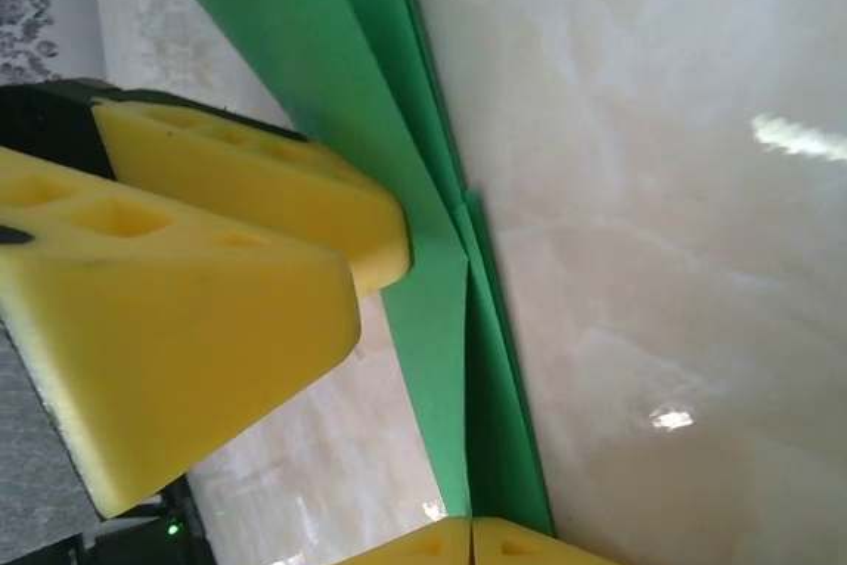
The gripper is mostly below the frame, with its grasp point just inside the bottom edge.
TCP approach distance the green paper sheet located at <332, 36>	4 cm.
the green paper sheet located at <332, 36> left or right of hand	Left.
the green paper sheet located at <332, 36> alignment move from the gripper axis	Left by 2 cm, up by 7 cm.
